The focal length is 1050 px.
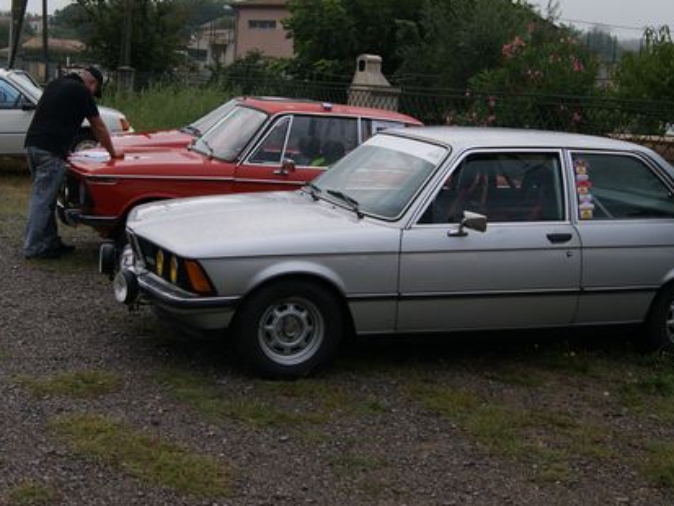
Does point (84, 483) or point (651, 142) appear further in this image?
point (651, 142)

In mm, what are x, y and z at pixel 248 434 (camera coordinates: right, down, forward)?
(-462, 946, 5519)

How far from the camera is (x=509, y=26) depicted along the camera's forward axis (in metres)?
21.6

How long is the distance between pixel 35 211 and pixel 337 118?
2.89 m

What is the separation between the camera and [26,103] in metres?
14.8

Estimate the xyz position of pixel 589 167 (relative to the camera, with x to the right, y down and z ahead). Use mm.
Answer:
(1711, -587, 7268)

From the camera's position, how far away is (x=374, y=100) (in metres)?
15.6

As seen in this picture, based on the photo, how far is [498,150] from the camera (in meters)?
7.03

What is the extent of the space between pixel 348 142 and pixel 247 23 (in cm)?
6946

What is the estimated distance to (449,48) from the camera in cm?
2227

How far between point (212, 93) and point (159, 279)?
14.1 metres

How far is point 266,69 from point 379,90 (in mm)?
17006

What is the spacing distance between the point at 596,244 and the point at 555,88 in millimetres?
7320

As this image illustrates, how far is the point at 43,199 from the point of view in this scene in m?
9.46

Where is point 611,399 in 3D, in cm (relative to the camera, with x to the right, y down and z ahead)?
(166, 88, 662)

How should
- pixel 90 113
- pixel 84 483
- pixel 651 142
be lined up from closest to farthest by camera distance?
pixel 84 483 < pixel 90 113 < pixel 651 142

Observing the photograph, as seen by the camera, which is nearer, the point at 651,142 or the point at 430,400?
the point at 430,400

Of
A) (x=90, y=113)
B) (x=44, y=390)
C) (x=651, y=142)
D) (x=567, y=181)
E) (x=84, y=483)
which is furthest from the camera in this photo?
(x=651, y=142)

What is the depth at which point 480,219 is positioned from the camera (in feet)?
21.3

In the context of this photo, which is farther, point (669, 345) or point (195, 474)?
point (669, 345)

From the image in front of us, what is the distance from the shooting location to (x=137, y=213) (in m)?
7.25

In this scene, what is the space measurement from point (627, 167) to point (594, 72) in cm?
793

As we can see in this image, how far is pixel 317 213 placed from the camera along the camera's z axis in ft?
22.5
